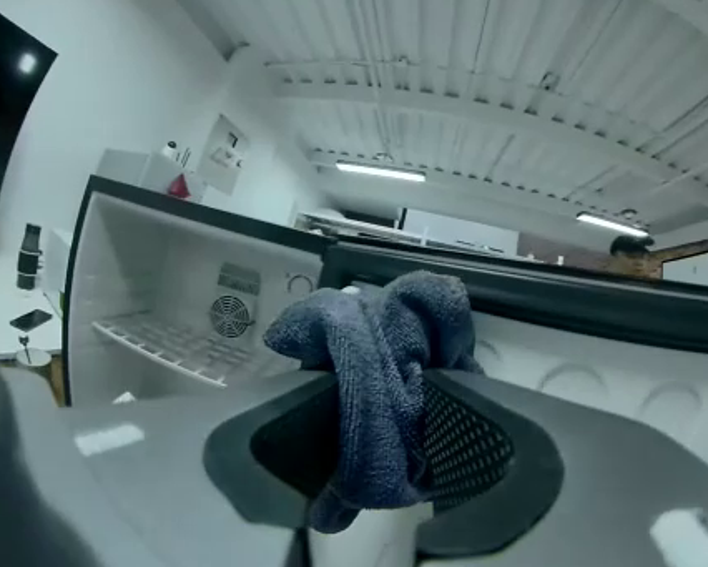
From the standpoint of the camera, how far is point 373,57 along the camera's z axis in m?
1.575

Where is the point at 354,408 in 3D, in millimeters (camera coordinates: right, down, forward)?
(0, 47, 92)

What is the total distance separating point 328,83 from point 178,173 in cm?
176.0

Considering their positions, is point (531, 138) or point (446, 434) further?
point (531, 138)

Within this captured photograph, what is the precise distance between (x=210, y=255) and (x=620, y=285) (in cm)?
58.5

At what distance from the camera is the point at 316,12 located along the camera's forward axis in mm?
1232

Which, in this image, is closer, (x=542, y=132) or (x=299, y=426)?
(x=299, y=426)

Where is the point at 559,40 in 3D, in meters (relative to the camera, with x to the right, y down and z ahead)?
(1.275, -1.513, 0.806)

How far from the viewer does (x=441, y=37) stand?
118.8 cm

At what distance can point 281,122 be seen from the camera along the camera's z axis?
260.3 cm

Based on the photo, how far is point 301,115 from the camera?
2.753 m

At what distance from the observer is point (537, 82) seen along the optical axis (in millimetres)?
1224

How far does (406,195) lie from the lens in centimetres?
354.9

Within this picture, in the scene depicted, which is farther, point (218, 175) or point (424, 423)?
point (218, 175)

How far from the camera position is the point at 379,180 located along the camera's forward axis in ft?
11.952

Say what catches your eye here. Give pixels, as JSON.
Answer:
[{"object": "white wire shelf", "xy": [170, 346]}]

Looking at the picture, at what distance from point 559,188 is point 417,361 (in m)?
3.835

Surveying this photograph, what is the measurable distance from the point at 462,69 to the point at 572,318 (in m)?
2.253
